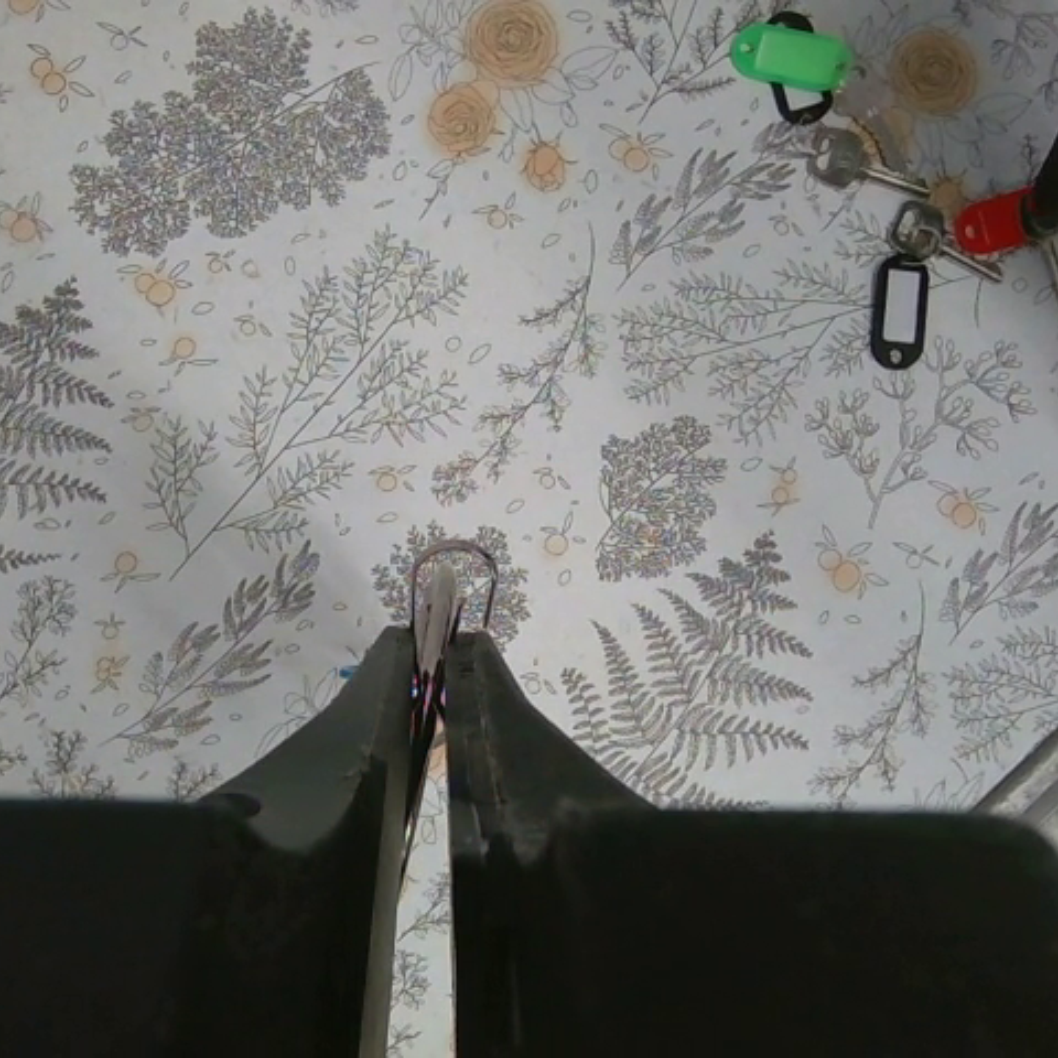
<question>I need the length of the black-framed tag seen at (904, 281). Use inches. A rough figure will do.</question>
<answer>I make the black-framed tag seen at (904, 281) about 2 inches.</answer>
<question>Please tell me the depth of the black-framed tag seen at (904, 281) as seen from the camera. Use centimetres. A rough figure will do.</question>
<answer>Around 36 centimetres.</answer>
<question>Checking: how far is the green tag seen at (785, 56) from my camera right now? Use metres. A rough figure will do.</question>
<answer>It's roughly 0.35 metres from the lens.</answer>
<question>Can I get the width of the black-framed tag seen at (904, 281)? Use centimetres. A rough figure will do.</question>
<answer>Looks like 2 centimetres.</answer>
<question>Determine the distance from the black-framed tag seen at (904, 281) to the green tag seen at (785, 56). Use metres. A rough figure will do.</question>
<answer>Estimated: 0.11 metres.</answer>
